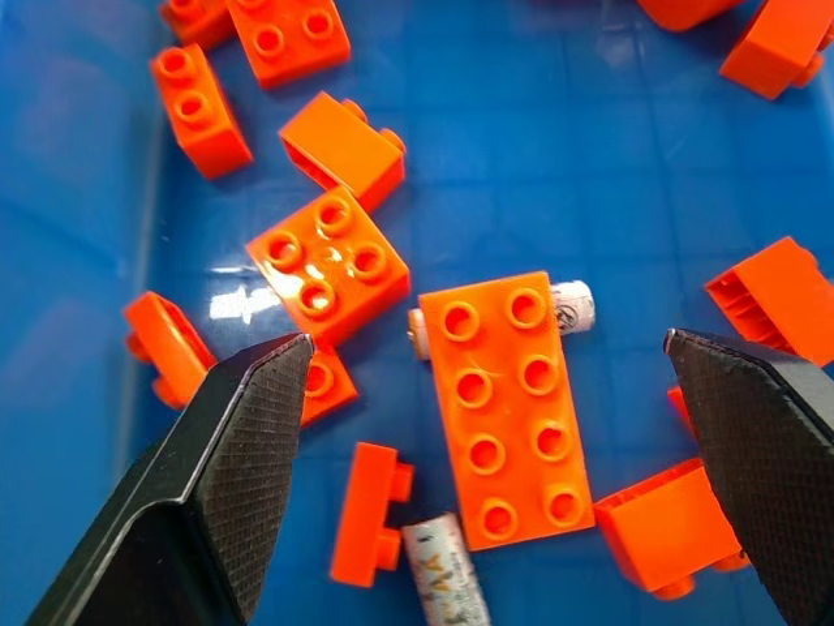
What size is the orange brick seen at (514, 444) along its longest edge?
61 mm
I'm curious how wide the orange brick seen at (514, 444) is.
31 mm
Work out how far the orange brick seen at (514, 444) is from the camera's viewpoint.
123 mm
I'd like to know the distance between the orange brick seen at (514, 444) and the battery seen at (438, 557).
32 mm
